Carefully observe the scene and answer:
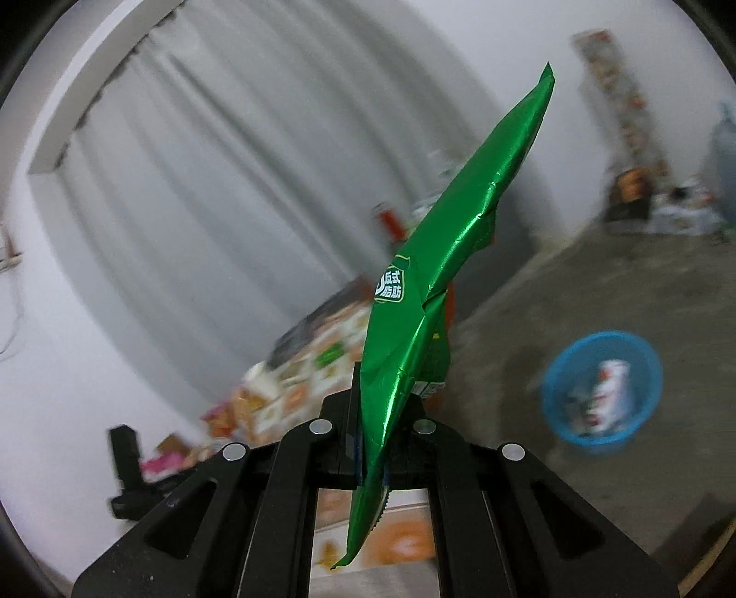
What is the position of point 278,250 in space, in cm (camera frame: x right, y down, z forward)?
(-47.1, -25.1, 128.1)

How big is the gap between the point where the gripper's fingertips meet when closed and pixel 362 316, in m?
0.557

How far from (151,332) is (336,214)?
1.283 meters

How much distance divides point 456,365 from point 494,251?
51.4cm

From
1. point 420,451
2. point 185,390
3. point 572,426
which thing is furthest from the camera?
point 185,390

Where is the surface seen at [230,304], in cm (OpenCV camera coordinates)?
(-75.0, 0.5, 131.9)

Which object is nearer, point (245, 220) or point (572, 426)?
point (572, 426)

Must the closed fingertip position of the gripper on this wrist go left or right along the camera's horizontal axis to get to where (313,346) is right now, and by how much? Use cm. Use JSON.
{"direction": "left", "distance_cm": 17.3}

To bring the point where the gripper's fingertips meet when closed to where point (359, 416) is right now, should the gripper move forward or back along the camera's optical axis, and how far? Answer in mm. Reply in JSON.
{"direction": "back", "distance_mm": 44}

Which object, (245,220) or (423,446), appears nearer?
(423,446)

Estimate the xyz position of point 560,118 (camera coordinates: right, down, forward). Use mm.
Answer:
(816, -820, 854)

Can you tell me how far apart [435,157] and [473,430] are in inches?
43.12

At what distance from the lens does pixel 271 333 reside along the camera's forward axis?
4.602 ft

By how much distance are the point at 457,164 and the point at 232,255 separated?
3.686ft

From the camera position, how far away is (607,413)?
338mm

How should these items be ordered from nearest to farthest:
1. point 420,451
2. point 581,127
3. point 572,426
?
point 420,451 → point 572,426 → point 581,127

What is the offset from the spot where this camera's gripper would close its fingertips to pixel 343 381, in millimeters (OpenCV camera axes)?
(-65, 116, 408)

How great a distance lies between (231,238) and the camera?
47.98 inches

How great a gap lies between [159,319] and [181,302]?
0.209 meters

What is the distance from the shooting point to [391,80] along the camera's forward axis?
1068 mm

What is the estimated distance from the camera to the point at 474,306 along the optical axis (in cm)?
119.6

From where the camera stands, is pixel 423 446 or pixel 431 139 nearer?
pixel 423 446

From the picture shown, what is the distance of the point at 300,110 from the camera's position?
105.6 centimetres

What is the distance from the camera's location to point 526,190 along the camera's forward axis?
3.575ft

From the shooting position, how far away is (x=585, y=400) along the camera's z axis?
42.0 centimetres

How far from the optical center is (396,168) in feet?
4.111

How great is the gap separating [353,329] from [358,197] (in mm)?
820
